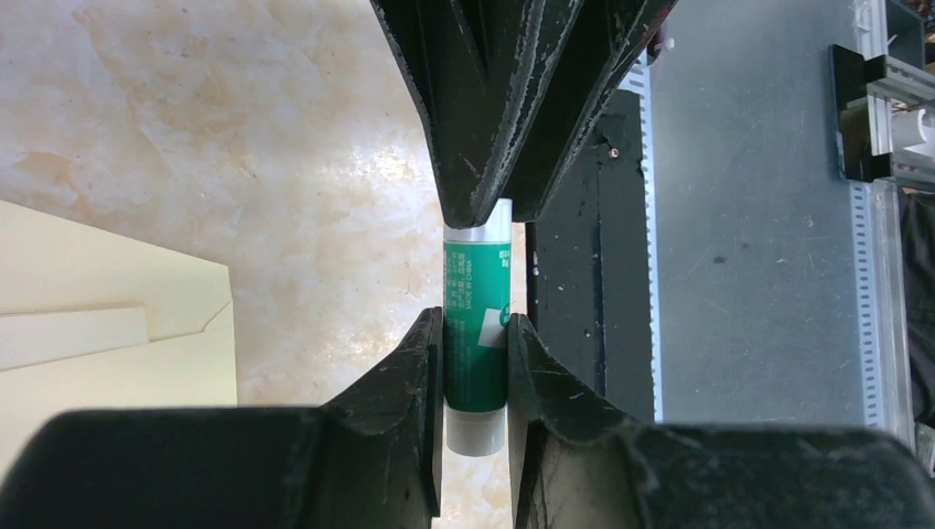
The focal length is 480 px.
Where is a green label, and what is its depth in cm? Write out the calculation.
Pixel: (475, 259)
Opposite edges: (475, 411), (477, 243)
Apparent size = sqrt((477 - 475)^2 + (411 - 243)^2) = 168 px
True size ≈ 4.7 cm
Depth = focal length * true size / apparent size = 480 * 4.7 / 168 = 13.4 cm
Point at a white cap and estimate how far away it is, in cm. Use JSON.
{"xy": [472, 429], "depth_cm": 13.3}
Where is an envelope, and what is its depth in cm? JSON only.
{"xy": [118, 305], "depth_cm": 23.6}
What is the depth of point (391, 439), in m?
0.061
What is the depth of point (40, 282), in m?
0.222
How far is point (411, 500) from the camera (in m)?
0.078
